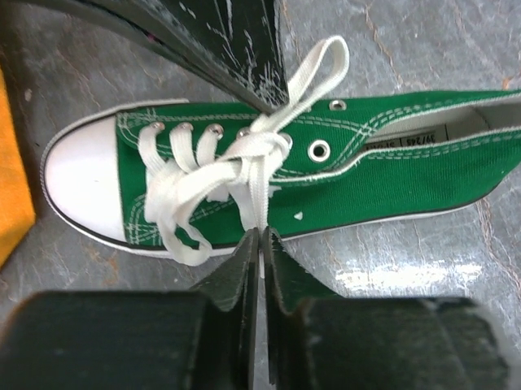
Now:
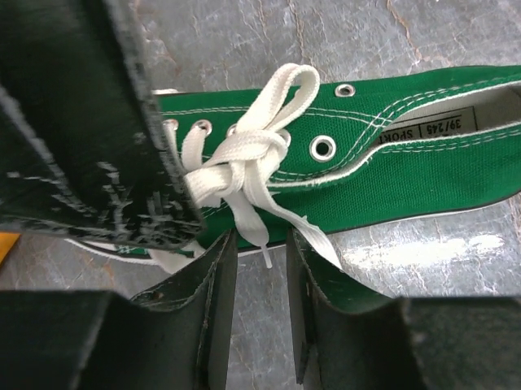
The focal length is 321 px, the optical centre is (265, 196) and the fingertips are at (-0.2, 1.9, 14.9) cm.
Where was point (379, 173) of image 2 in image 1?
[366, 176]
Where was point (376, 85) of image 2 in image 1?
[364, 102]
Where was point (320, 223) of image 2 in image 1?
[313, 220]
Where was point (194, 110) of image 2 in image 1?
[207, 117]
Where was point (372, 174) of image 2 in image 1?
[359, 176]
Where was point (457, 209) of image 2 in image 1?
[431, 210]
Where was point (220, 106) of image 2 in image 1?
[230, 114]
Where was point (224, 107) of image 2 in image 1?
[234, 115]
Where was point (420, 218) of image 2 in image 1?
[401, 220]
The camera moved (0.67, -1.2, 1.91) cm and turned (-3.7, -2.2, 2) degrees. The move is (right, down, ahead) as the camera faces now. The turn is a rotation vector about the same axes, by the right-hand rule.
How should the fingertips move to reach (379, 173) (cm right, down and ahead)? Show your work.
Same point in image 1: (366, 176)
Lens distortion: small
With the camera's turn undone = (366, 176) rotated by (3.7, 2.2, -2) degrees = (379, 151)
Shift in y = 151 − 173 = -22 px
Pixels from centre = 151 − 196 = -45 px
Depth = (focal length × move down − pixels from centre × move ahead) / shift = (321 × (-1.2) − (-45) × 1.91) / (-22) = (-385.2 − (-85.95)) / (-22) = -299.25 / (-22) = 13.6 cm
Right of the camera = (x − centre x) × depth / focal length = (379 − 265) × 13.6 / 321 = 4.8 cm
Down from the camera = (y − centre y) × depth / focal length = (173 − 196) × 13.6 / 321 = -1.0 cm
Offset = (right, down, depth) − fingertips = (4.8, -1.0, 13.6) − (-0.2, 1.9, 14.9) = (5.0, -2.9, -1.3) cm
If I closed now, would that point be between the fingertips? no
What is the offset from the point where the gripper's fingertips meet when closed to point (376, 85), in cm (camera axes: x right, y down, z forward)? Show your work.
Same point in image 1: (364, 102)
Lens distortion: small
With the camera's turn undone = (364, 102) rotated by (3.7, 2.2, -2) degrees = (376, 74)
Shift in y = 74 − 85 = -11 px
Pixels from centre = 74 − 196 = -122 px
Depth = (focal length × move down − pixels from centre × move ahead) / shift = (321 × (-1.2) − (-122) × 1.91) / (-11) = (-385.2 − (-233.02)) / (-11) = -152.18 / (-11) = 13.8 cm
Right of the camera = (x − centre x) × depth / focal length = (376 − 265) × 13.8 / 321 = 4.8 cm
Down from the camera = (y − centre y) × depth / focal length = (85 − 196) × 13.8 / 321 = -4.8 cm
Offset = (right, down, depth) − fingertips = (4.8, -4.8, 13.8) − (-0.2, 1.9, 14.9) = (5.0, -6.7, -1.1) cm
If I closed now, would that point be between the fingertips? no
